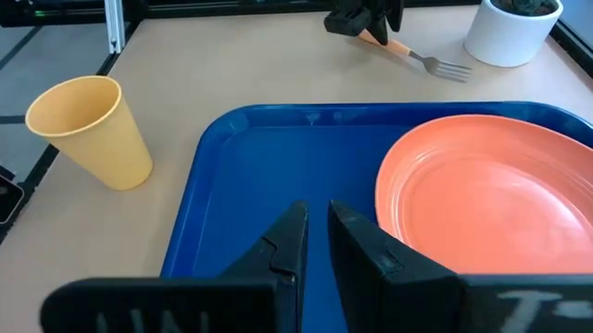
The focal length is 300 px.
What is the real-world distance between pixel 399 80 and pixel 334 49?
0.399 ft

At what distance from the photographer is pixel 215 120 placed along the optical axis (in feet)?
1.205

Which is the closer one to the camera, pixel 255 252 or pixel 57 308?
pixel 57 308

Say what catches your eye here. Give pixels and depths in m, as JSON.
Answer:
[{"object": "bright blue rectangular tray", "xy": [270, 158], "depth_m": 0.356}]

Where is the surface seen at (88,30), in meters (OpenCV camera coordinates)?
(-0.412, -0.270, 0.596)

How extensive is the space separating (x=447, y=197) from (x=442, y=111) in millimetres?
114

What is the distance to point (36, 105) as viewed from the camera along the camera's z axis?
0.896 ft

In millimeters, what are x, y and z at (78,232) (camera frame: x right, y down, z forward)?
(-226, 69, 312)

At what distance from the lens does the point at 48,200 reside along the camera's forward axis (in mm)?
338

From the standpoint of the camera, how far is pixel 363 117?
0.375 meters

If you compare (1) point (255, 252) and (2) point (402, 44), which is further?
(2) point (402, 44)

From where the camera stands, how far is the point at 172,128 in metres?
0.399

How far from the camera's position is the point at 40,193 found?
344 mm

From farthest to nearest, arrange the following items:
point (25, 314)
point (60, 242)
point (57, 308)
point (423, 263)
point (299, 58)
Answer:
1. point (299, 58)
2. point (60, 242)
3. point (25, 314)
4. point (423, 263)
5. point (57, 308)

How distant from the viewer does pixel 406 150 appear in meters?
0.315

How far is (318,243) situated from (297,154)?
0.113 meters

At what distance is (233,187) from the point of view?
0.335 metres

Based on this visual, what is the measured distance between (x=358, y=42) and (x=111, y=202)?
16.75 inches
